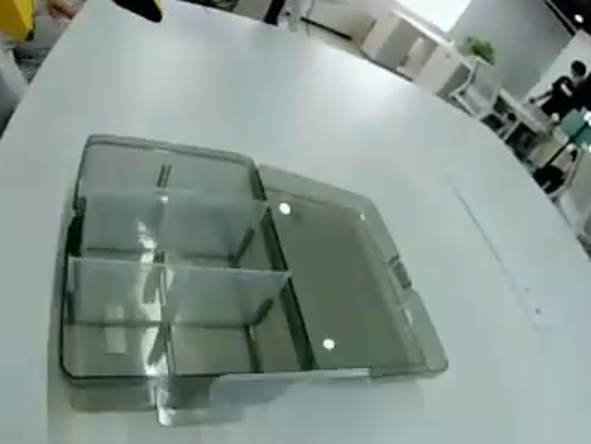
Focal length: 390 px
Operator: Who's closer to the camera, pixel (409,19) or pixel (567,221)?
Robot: Pixel (567,221) is closer.
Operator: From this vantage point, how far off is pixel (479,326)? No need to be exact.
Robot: Estimated at 35 cm.
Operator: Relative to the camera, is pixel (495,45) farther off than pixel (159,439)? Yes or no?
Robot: Yes
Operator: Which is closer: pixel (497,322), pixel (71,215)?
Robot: Pixel (71,215), by the look of it.
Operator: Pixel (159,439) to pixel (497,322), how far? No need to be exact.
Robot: It comes to 36 cm.
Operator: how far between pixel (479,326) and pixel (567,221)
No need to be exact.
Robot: Roughly 191 cm.
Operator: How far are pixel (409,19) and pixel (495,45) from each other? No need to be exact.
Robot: About 174 cm, straight-line.
